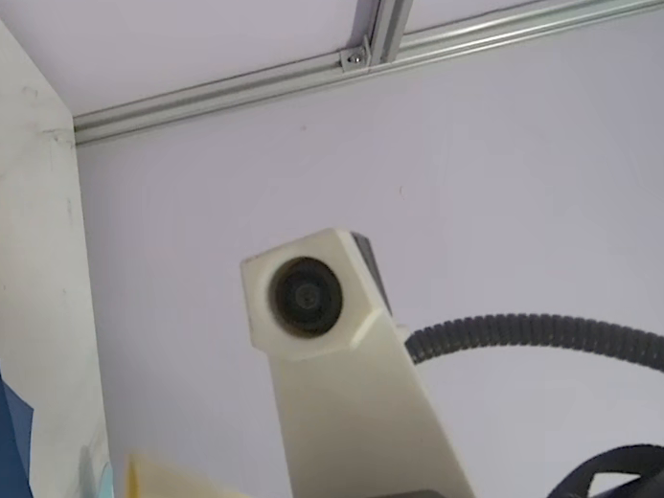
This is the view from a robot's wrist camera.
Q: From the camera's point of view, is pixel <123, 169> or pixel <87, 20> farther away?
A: Pixel <123, 169>.
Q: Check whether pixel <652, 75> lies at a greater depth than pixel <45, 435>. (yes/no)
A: Yes.
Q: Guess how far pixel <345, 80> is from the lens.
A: 33.9 in.
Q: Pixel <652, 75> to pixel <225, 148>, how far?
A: 19.1 in.
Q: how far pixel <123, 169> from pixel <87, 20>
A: 9.1 in.
